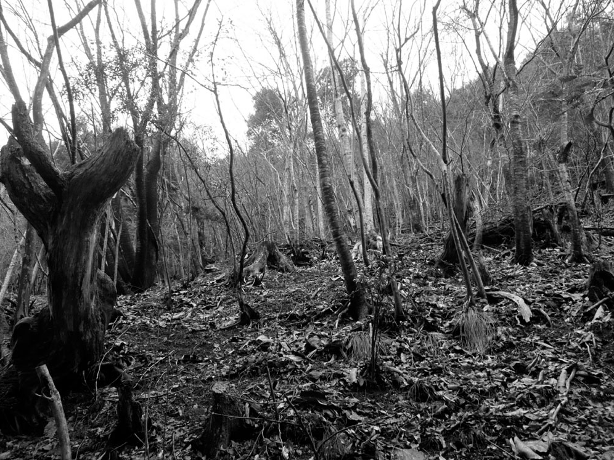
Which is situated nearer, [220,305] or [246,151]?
[220,305]

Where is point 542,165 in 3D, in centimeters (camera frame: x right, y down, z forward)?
(889, -242, 1403)

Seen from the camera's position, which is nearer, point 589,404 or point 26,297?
point 589,404

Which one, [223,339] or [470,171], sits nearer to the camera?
[223,339]

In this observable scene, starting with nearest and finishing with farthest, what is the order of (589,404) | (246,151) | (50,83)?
(589,404), (50,83), (246,151)

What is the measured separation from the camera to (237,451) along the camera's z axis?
321 centimetres

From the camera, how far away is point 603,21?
11.1 metres

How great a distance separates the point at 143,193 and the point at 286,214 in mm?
6897

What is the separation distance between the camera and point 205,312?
764cm

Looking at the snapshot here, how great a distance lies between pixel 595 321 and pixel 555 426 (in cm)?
203

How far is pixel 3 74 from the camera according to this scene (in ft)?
21.5

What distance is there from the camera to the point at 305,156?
741 inches

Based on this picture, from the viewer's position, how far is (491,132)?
55.4ft

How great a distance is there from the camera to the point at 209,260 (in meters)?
17.1

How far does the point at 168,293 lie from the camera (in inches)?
326

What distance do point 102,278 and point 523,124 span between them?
18604 mm

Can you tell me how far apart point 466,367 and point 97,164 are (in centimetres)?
468

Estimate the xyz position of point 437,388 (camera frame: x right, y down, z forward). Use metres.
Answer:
(1.36, 1.66, 3.87)

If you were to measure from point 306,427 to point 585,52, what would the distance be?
63.5ft

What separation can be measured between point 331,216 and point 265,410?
3.02 m

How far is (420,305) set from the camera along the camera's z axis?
5.76 meters

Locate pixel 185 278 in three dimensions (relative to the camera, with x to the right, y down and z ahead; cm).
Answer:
(-427, 170, 1309)

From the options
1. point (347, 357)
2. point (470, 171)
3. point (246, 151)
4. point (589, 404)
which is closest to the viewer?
point (589, 404)
